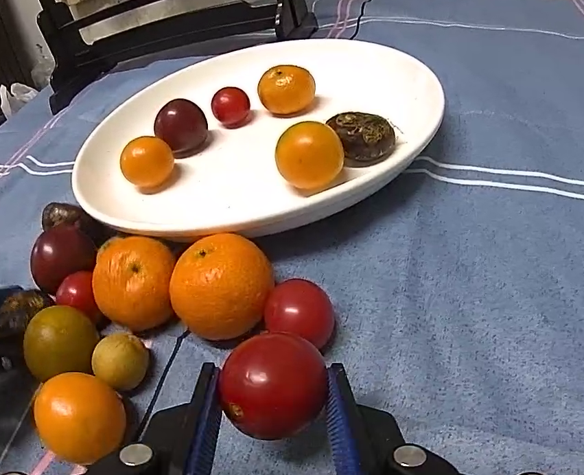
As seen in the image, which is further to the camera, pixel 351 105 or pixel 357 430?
pixel 351 105

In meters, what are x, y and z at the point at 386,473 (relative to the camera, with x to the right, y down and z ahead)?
(0.019, 0.046, 0.072)

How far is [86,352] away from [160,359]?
0.034 meters

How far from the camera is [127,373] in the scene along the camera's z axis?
0.160m

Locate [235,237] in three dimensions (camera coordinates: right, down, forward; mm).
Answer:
(-24, 0, 178)

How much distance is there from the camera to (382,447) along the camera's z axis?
79 millimetres

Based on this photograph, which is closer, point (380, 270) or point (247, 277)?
point (247, 277)

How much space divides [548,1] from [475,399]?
0.611 m

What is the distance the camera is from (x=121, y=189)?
0.273 meters

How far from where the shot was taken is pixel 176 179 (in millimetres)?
274

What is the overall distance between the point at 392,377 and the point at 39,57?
5.908 ft

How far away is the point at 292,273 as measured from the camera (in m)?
0.199

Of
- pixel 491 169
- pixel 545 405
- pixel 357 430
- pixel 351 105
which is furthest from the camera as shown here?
pixel 351 105

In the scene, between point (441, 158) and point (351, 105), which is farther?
point (351, 105)

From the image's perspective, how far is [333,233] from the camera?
21.4 centimetres

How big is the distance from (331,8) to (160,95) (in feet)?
1.026

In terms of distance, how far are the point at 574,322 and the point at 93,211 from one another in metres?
0.243

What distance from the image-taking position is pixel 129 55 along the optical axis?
1.671ft

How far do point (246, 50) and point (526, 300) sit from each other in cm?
32.0

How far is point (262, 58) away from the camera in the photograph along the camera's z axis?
0.363m

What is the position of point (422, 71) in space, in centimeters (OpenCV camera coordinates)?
(9.1, -11.7, 27.0)

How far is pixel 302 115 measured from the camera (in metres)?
0.305

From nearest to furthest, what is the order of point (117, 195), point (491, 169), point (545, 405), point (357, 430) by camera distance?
point (357, 430) < point (545, 405) < point (491, 169) < point (117, 195)
